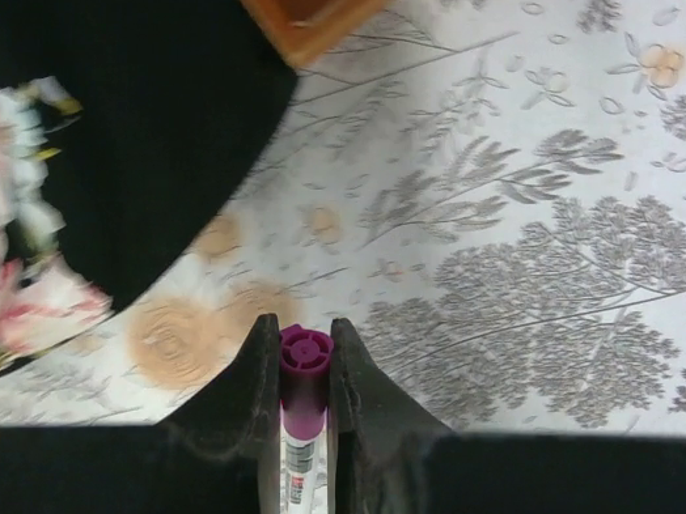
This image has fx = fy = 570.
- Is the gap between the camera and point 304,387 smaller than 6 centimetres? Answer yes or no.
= No
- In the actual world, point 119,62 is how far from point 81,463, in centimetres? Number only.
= 18.5
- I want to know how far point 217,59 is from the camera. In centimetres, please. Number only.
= 19.0
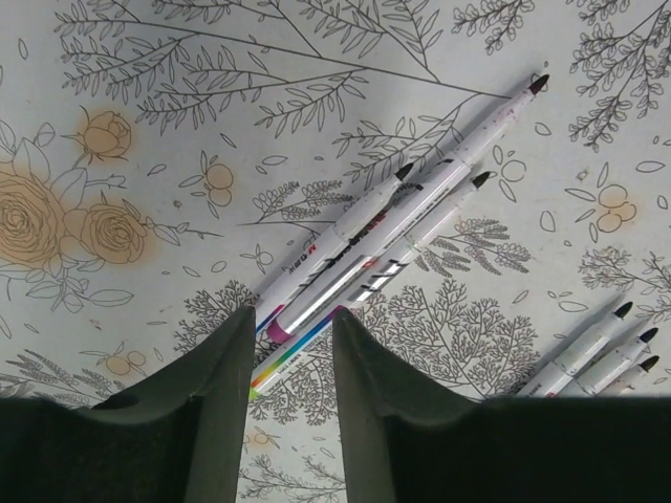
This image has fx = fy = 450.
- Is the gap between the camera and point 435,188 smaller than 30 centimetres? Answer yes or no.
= Yes
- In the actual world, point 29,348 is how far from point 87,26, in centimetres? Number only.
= 14.7
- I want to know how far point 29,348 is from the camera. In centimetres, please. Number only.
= 20.1
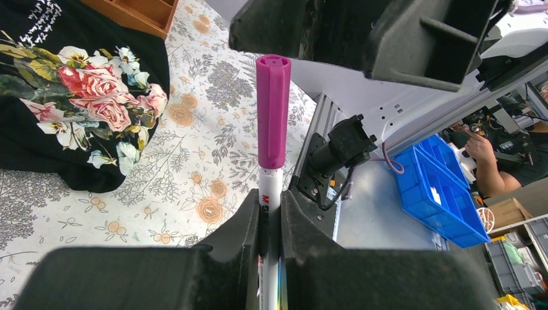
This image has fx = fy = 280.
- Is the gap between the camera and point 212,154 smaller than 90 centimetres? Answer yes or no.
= Yes
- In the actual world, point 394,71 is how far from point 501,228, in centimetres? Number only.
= 473.2
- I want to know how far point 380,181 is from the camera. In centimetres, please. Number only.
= 79.4
